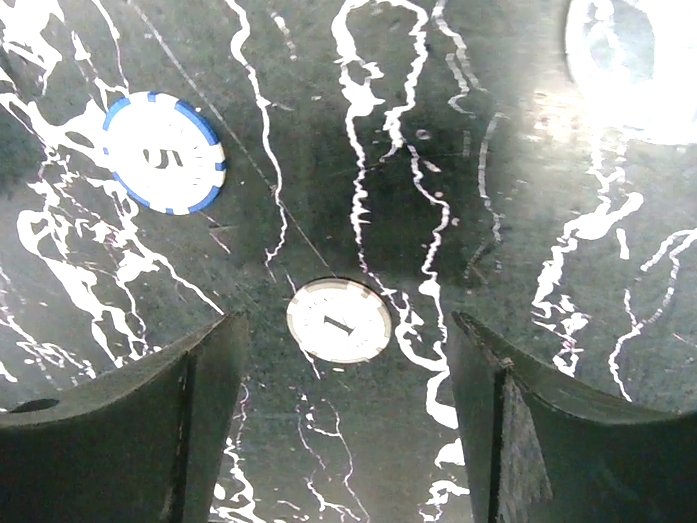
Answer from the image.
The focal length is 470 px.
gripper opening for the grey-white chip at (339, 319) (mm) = 40
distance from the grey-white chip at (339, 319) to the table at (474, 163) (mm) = 76
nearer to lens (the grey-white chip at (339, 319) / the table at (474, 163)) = table
